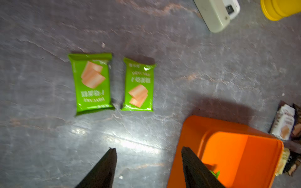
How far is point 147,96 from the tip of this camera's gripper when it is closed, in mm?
84

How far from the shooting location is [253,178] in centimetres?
23.1

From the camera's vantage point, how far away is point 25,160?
0.151 meters

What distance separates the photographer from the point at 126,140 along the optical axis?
0.183 m

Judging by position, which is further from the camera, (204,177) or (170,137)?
(170,137)

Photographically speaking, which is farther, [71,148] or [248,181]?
[248,181]

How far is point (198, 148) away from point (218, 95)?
0.386 ft

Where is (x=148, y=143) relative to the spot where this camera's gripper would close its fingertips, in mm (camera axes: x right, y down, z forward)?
(-1, 37, 99)

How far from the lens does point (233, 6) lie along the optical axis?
6.62 inches

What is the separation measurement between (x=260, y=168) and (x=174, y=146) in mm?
196

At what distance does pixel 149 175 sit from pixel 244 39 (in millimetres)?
318

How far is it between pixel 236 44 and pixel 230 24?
37 mm

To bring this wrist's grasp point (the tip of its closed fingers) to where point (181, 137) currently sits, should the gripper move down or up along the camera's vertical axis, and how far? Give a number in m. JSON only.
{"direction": "down", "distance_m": 0.029}

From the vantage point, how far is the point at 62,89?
149 millimetres

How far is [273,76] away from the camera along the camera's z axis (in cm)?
25.1

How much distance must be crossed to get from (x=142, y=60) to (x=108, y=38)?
57mm

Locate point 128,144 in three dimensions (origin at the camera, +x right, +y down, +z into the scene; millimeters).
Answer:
(-38, 84, 185)

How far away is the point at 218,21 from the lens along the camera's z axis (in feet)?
0.544

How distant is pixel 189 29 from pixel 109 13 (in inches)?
5.11

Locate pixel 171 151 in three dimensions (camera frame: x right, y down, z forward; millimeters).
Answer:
(44, 107, 209)

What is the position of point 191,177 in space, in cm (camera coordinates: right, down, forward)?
(3.1, 6.0, 8.0)

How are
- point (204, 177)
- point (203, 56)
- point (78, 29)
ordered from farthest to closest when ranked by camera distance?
point (203, 56) > point (78, 29) > point (204, 177)

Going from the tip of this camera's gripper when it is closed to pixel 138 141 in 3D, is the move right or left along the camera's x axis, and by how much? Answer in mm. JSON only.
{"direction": "left", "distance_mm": 20}

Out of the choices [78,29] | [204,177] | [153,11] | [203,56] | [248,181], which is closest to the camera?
[204,177]

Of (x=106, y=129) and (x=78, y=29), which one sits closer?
(x=78, y=29)

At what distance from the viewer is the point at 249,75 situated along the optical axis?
232mm

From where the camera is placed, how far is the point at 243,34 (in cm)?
21.2
